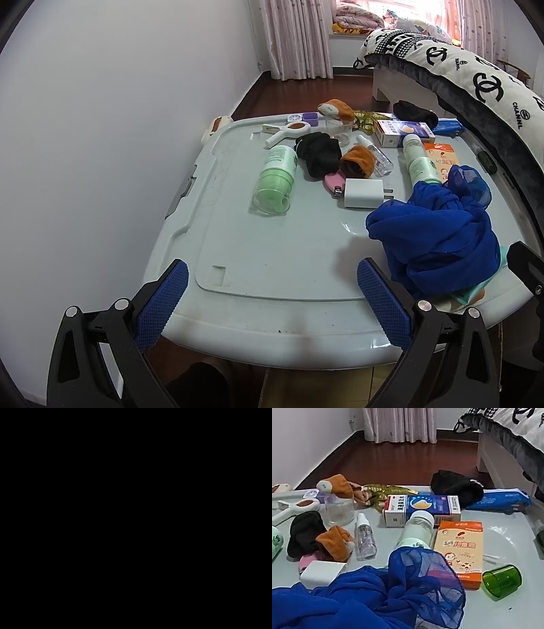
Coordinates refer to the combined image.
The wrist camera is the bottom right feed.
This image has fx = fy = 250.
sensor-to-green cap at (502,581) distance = 0.3 m.
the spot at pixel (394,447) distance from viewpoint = 2.0 m.
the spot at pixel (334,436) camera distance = 1.6 m.
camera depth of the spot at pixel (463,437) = 2.1 m.
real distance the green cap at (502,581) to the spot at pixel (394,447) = 1.8 m.
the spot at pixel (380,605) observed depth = 0.2 m.
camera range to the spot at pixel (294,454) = 1.2 m.
